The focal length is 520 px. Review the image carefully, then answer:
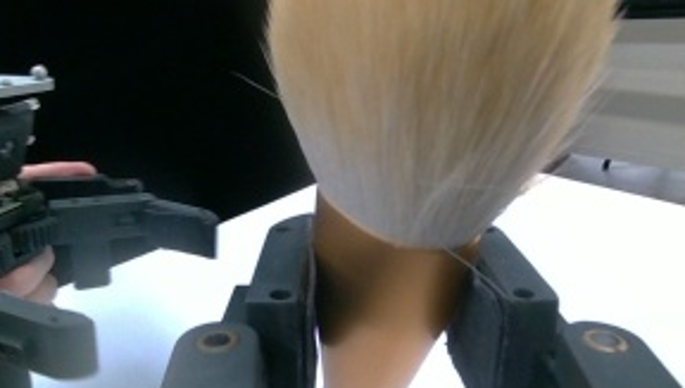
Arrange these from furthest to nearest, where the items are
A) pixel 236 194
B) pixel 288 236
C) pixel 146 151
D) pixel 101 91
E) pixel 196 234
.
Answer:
pixel 236 194 → pixel 146 151 → pixel 101 91 → pixel 196 234 → pixel 288 236

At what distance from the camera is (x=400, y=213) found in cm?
7.3

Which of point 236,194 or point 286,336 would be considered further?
point 236,194

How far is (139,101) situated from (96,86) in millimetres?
99

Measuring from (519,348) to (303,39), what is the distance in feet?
0.17

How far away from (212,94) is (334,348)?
130.8 centimetres

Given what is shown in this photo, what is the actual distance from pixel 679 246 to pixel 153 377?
38.6cm

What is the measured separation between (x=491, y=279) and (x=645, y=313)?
0.30 meters

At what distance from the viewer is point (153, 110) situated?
1.23 metres

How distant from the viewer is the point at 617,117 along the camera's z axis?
1481 mm

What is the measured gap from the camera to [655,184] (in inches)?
71.49

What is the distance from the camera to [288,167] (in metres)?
1.55

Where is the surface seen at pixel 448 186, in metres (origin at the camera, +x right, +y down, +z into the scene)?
(0.014, -0.001, 0.069)

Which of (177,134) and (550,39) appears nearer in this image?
(550,39)

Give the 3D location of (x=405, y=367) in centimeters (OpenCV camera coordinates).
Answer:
(1.2, 3.3, 9.6)

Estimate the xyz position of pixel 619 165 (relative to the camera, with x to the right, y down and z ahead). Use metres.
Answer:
(1.081, -0.109, 2.031)

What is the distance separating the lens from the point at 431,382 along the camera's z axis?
0.965 ft

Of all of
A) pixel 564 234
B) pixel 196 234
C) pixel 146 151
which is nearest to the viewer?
pixel 196 234

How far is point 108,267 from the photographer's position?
25.6 centimetres

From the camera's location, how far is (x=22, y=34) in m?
1.02

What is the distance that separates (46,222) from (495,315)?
22.2 centimetres

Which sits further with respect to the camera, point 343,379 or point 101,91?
point 101,91

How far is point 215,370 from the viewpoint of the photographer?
0.193 feet
